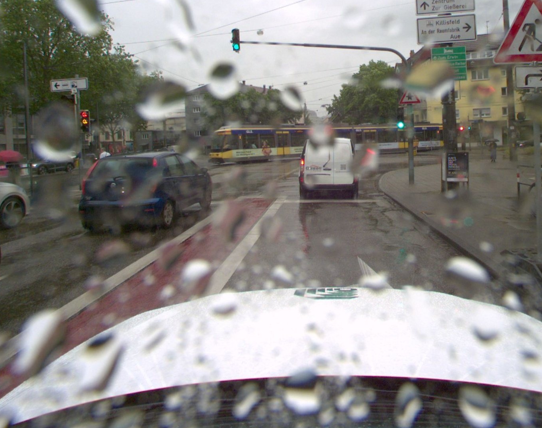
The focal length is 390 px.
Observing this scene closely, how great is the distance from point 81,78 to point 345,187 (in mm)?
11298

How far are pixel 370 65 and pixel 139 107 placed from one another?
73.9 metres

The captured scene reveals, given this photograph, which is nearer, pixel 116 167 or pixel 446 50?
pixel 116 167

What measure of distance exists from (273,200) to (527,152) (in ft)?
96.9

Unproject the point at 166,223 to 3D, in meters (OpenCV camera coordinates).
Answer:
(-1.85, 0.13, 7.47)

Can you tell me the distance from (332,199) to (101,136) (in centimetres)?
601

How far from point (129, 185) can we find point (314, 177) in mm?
5128

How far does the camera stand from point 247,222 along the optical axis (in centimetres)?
793

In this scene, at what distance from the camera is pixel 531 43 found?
330cm

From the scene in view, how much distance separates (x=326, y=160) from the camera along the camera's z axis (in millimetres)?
10619

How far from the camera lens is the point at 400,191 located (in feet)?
38.4

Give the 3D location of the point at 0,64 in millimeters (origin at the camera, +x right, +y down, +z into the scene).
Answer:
(-25322, -14142, 38084)

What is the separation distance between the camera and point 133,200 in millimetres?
7329

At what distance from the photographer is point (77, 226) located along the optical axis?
7380 mm

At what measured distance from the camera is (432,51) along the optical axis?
10290mm

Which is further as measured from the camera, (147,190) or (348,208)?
(348,208)

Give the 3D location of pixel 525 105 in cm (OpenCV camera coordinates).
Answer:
(3523, -1434, 4763)

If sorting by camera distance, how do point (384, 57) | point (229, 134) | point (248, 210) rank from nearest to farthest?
point (248, 210), point (384, 57), point (229, 134)

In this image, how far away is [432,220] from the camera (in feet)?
23.2

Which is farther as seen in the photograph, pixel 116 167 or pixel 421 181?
pixel 421 181

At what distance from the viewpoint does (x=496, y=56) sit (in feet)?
11.0

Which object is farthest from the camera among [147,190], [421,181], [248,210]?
[421,181]

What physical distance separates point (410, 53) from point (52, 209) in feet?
32.3
